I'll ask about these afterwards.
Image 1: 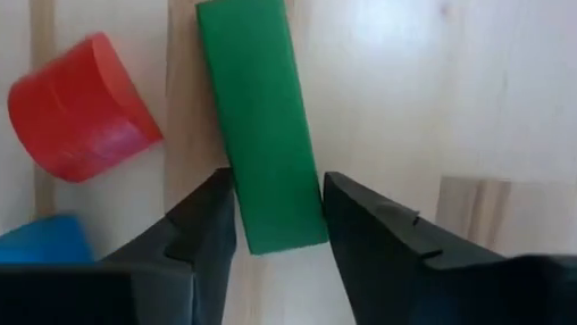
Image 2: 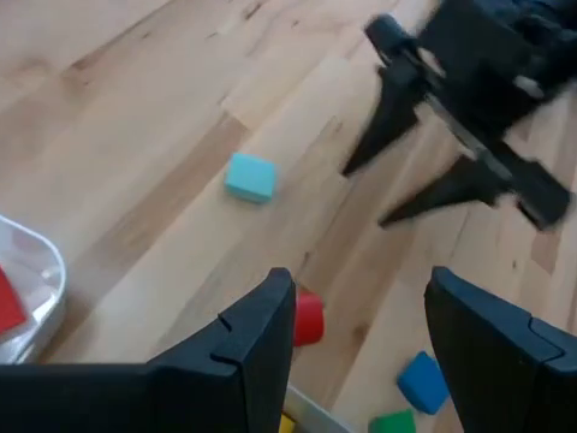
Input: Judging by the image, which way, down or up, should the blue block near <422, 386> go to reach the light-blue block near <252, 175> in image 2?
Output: up
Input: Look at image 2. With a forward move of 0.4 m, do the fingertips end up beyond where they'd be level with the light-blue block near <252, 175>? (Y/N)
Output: Y
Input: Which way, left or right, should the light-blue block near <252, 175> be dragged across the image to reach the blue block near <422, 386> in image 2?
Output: right
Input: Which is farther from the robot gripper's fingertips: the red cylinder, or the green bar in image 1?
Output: red cylinder
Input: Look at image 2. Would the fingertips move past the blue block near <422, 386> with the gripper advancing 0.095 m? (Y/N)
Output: N
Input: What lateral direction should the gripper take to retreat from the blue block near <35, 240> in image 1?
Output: right
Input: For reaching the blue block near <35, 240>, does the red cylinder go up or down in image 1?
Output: down
